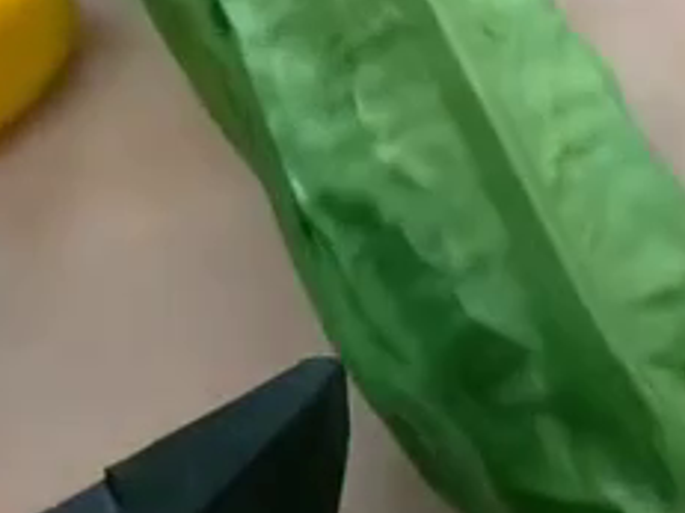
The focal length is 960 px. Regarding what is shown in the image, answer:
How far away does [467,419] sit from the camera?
126mm

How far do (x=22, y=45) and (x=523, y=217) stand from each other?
120 millimetres

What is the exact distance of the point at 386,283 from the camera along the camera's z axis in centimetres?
13.1

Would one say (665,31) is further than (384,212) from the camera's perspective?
Yes

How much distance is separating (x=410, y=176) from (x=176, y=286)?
0.261 ft

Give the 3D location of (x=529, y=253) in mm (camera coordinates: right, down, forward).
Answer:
(24, 0, 122)

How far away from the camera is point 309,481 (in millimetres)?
95

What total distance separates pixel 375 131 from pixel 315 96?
0.036 feet

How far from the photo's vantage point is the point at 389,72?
135 mm

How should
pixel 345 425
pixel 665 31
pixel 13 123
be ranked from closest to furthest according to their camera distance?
pixel 345 425 < pixel 665 31 < pixel 13 123

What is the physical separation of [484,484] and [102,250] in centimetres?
10.5

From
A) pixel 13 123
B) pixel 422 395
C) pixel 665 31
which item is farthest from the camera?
pixel 13 123

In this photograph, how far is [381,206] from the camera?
131mm

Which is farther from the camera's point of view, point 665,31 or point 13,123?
point 13,123

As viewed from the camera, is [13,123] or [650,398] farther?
[13,123]

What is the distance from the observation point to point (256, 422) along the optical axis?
0.295 ft

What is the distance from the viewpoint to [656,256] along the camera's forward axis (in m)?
0.124

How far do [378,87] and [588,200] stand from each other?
0.033 metres

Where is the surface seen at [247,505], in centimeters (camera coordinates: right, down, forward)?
(-0.7, 2.0, 8.0)

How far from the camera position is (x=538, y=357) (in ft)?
0.397

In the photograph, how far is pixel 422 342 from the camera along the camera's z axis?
12.8cm

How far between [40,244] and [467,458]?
0.113 m

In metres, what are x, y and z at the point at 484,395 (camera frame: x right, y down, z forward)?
(0.019, 0.018, 0.125)
